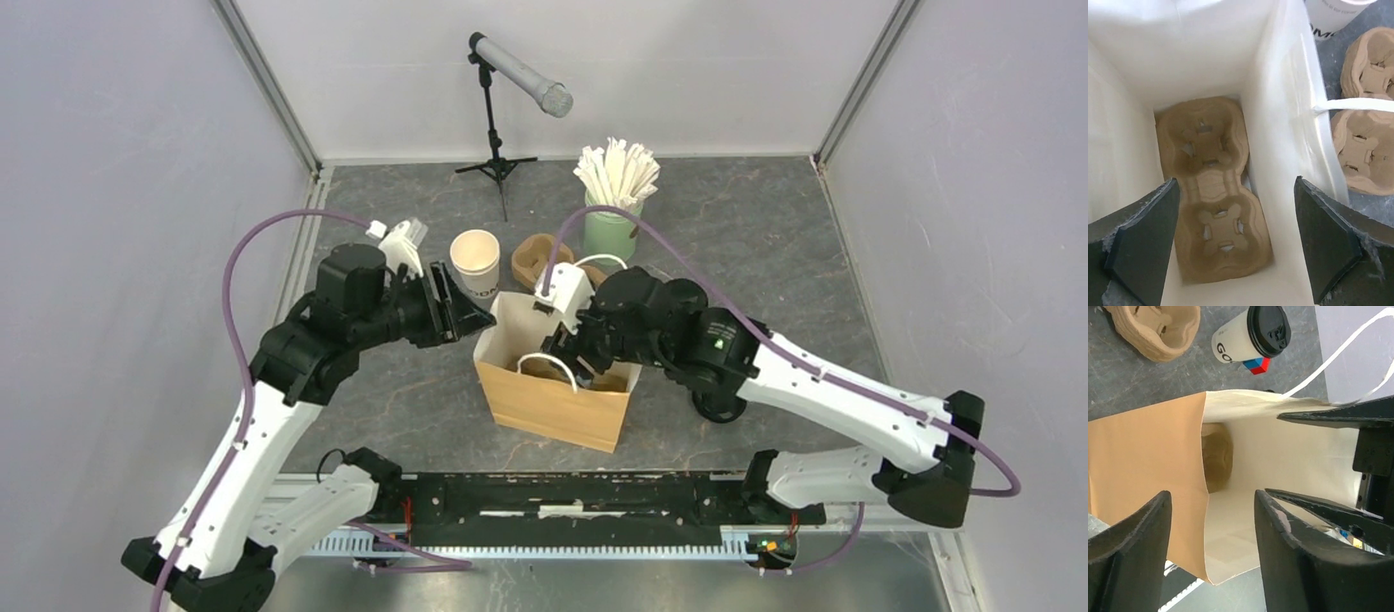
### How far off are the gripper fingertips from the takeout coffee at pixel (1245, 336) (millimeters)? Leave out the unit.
349

